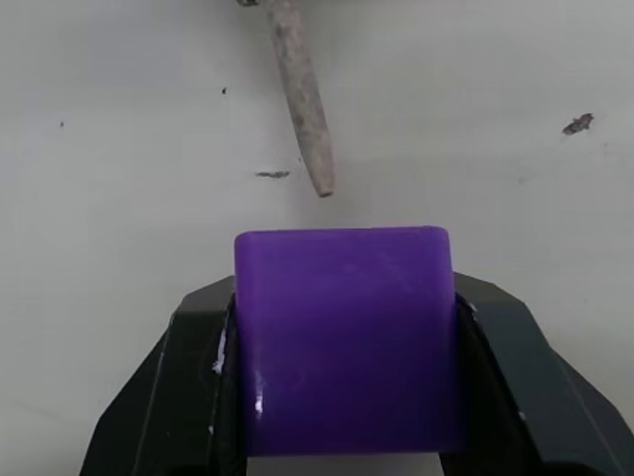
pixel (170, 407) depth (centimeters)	6.3
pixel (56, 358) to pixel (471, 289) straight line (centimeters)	6.9
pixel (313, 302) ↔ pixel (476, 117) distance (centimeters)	6.1
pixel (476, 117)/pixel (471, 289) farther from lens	pixel (476, 117)
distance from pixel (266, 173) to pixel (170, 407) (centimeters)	5.7
